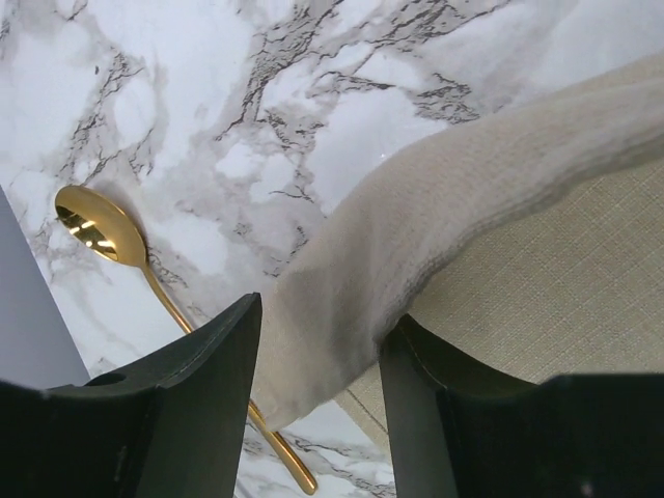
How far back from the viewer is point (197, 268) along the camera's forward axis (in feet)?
0.691

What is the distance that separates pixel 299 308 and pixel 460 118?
0.099 meters

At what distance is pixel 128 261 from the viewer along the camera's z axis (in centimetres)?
22.1

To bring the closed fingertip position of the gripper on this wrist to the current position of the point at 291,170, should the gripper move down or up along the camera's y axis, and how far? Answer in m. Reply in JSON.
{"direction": "up", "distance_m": 0.053}

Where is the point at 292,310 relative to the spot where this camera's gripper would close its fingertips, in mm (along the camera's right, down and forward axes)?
(-13, 6, 32)

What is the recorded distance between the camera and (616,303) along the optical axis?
12.7 centimetres

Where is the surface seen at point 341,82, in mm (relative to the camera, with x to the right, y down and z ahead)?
(3, -63, 148)

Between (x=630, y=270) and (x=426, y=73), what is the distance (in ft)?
0.291

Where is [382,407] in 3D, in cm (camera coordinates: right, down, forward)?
(2.1, 6.8, 18.1)

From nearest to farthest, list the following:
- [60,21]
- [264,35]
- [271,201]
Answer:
[264,35] → [271,201] → [60,21]

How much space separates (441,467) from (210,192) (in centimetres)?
16.2

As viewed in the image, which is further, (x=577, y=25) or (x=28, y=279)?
(x=28, y=279)

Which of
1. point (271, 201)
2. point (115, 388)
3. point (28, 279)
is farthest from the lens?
point (28, 279)

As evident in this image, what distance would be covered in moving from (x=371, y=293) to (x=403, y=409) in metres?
0.062

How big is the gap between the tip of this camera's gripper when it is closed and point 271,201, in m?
0.054

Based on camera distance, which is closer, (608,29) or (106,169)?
(608,29)

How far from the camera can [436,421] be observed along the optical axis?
6.2cm

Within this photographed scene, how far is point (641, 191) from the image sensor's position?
0.380 feet

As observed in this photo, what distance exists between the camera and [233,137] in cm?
17.7

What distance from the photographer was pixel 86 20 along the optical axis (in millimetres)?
198

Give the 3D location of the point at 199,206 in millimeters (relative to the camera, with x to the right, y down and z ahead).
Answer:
(-66, -23, 198)

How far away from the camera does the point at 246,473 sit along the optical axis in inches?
9.55

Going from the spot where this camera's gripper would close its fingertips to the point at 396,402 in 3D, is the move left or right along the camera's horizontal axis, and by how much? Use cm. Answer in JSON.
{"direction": "right", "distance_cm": 2.2}

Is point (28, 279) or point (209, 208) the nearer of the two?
point (209, 208)

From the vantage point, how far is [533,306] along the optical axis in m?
0.139

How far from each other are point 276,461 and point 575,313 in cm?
17.5

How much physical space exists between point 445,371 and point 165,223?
0.177 meters
